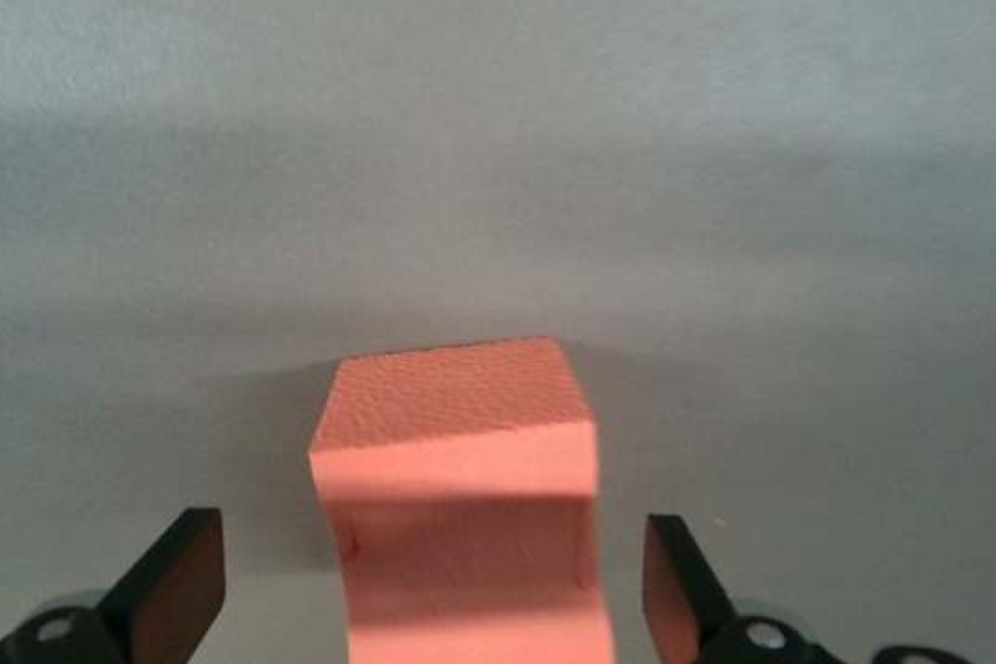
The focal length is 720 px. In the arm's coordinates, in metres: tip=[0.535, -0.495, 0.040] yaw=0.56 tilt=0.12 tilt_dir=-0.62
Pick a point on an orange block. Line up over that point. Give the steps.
Orange block: pixel (460, 543)
Spot straight below the gripper: (434, 554)
Gap right in the image ≈ 0.007 m
Gap up in the image ≈ 0.012 m
Image right, in the arm's axes = (cos(yaw), sin(yaw)) = (cos(0.56), sin(0.56)) = (0.847, 0.531)
Image up, in the arm's axes = (-sin(yaw), cos(yaw)) = (-0.531, 0.847)
Move = gap right × image right + gap up × image up = 0.007 × (0.847, 0.531) + 0.012 × (-0.531, 0.847) = (0.000, 0.014) m
Goal = tip + move = (0.535, -0.495) + (0.000, 0.014) = (0.535, -0.481) m
Length of the move = √(0.000² + 0.014²) = 0.014 m
Lined up already (within 0.02 m)? 0.014 < 0.02, so yes
